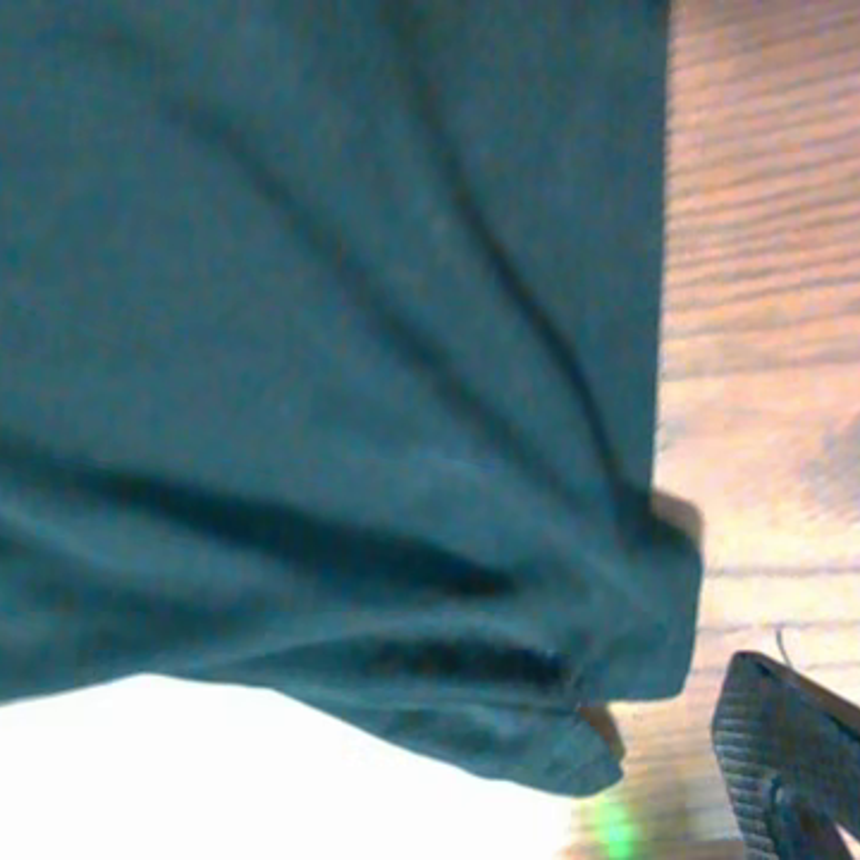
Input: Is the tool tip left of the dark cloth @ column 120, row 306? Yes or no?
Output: no
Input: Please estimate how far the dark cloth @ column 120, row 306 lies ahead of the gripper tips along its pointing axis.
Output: 6.4 inches
